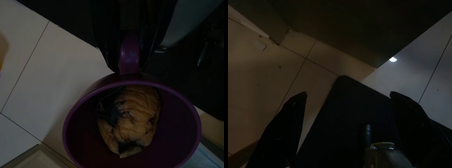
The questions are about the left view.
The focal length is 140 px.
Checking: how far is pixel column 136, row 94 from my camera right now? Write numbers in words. One hundred twenty-four millimetres
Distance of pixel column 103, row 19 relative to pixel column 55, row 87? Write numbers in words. Six hundred thirty-five millimetres
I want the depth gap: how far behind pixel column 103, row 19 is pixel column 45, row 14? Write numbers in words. Five hundred seventy-eight millimetres
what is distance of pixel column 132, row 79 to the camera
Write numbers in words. Seventy-three millimetres
